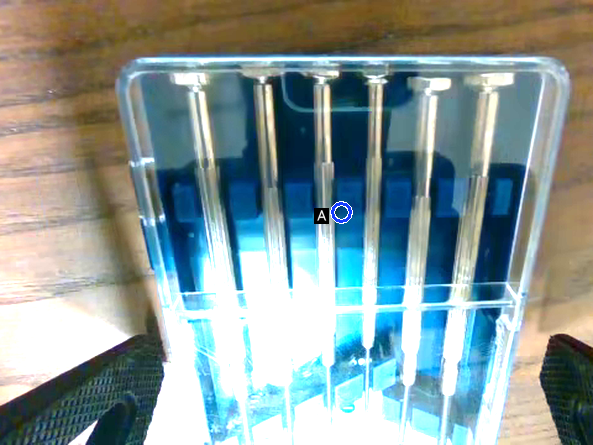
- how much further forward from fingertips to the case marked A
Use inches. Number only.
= 0.2
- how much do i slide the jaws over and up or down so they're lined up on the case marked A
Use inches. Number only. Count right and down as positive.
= (-0.1, -1.5)
